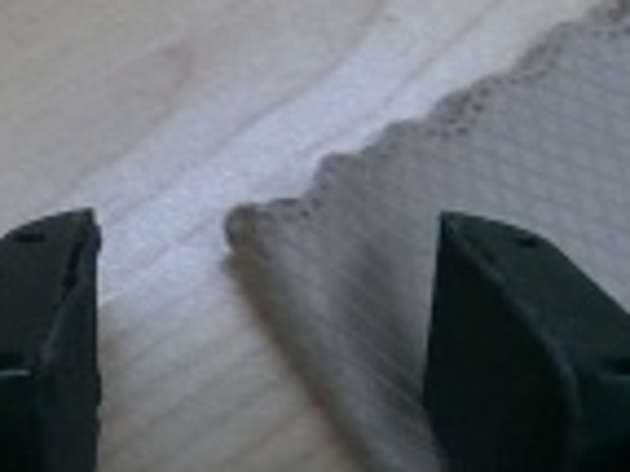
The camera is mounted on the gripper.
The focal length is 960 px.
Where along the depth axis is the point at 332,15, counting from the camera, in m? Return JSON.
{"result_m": 0.132}
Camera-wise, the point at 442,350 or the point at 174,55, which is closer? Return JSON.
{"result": "point at 442,350"}
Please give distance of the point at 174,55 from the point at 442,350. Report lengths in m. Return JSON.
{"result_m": 0.057}
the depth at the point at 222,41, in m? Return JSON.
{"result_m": 0.128}
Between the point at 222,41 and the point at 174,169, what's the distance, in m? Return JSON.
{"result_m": 0.020}
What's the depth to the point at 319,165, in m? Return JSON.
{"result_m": 0.123}
